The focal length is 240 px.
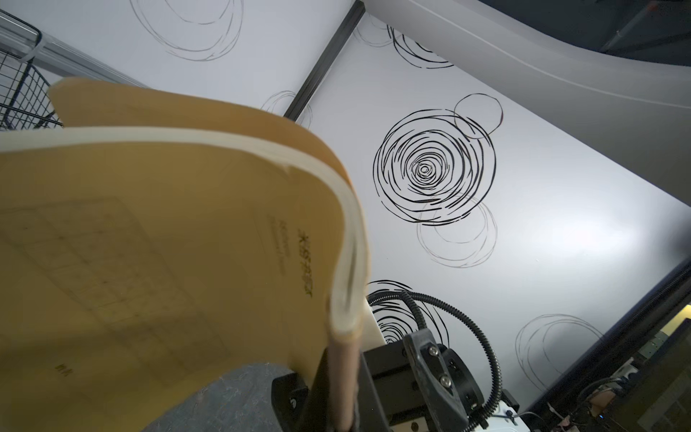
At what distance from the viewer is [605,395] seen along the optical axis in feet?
1.595

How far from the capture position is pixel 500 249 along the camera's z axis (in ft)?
2.082

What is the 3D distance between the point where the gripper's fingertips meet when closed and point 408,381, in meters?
0.148

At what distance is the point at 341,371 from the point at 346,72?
0.856 metres

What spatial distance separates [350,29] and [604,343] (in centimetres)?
103.5

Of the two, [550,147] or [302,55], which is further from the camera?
[302,55]

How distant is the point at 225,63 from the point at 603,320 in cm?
104.6

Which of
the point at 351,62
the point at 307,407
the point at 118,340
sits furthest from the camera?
the point at 351,62

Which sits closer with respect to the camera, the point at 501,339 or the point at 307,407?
the point at 307,407

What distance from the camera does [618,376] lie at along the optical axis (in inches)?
20.49

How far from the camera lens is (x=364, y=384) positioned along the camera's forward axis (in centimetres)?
7.1

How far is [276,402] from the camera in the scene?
0.158 meters

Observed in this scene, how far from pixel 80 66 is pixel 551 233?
0.979 m

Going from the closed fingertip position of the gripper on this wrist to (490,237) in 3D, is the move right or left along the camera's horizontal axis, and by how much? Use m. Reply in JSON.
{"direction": "right", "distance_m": 0.391}

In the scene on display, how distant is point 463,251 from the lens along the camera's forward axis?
0.658 m

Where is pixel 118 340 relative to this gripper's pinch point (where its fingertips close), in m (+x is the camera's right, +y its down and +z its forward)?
(-0.124, 0.012, 0.038)

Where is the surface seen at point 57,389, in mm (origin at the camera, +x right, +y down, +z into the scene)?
(-155, 87, 130)

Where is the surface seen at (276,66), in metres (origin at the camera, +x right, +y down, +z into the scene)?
(-0.183, -0.391, 0.662)

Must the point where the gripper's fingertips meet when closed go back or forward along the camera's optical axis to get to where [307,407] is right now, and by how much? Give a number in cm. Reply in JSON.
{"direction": "back", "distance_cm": 3.1}

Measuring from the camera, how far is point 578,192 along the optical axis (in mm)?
592

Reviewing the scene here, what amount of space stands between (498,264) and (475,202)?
0.532ft

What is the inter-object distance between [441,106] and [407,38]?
9.01 inches

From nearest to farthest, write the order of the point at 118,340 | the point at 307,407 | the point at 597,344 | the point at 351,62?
the point at 307,407 → the point at 118,340 → the point at 597,344 → the point at 351,62

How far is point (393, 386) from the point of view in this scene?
0.684ft

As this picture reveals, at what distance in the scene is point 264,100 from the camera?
700 millimetres

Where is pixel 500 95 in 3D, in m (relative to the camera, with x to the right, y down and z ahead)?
(0.422, -0.311, 0.649)

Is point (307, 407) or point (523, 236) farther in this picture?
point (523, 236)
